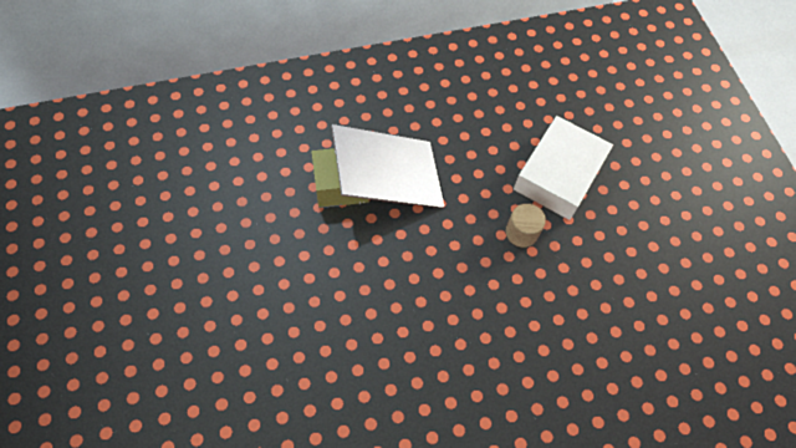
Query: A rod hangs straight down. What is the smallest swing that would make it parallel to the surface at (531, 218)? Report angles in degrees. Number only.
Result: 90
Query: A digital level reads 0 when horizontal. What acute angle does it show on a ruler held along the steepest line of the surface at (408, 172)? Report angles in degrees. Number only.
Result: 26
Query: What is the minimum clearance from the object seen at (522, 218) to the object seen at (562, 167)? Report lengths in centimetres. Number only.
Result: 3.8
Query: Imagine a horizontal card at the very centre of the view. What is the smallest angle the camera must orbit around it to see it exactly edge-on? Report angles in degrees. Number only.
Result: 63
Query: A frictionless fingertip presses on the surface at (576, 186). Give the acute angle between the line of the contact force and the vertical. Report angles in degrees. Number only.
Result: 0
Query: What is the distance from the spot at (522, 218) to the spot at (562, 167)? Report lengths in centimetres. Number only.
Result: 12.6
